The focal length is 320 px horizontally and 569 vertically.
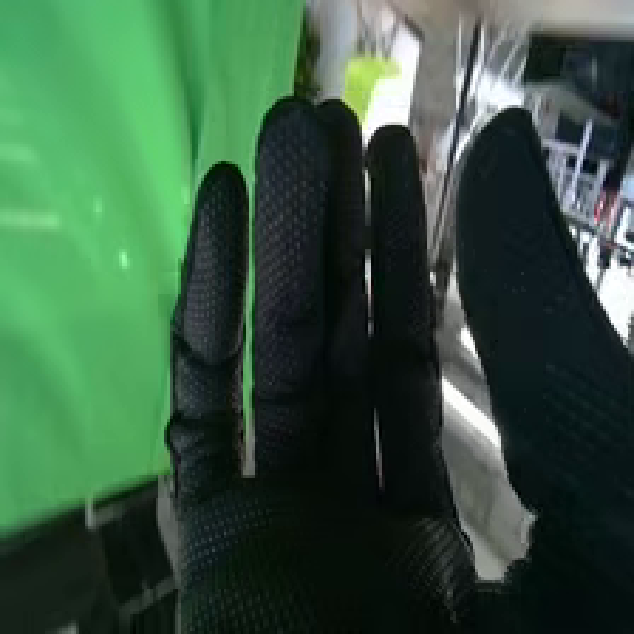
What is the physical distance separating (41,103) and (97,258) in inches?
10.63

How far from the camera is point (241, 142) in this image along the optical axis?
1.174 metres

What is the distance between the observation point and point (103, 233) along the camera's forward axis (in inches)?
38.25

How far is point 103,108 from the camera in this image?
0.900 meters

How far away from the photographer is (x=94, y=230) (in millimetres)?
954

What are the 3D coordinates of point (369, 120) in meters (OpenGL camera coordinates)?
(0.312, 0.688, -2.007)

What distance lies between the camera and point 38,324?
35.48 inches

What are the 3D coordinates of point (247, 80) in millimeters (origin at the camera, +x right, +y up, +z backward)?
(-259, 473, -1143)

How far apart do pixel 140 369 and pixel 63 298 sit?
0.873ft

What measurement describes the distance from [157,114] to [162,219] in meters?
0.191

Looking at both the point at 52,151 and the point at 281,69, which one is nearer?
the point at 52,151

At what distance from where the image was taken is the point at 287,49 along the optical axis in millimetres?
1217

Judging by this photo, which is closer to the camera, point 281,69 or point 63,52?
point 63,52

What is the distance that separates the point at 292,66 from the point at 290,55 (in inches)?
1.02

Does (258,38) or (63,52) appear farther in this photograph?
(258,38)

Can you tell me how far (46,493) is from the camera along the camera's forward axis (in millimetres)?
1012

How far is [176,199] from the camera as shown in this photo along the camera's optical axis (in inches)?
42.88

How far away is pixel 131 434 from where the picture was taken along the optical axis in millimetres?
1160

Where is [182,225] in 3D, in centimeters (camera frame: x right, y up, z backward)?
(-48.1, 17.7, -111.6)

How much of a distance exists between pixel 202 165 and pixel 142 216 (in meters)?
0.216

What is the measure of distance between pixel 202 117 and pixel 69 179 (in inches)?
15.57
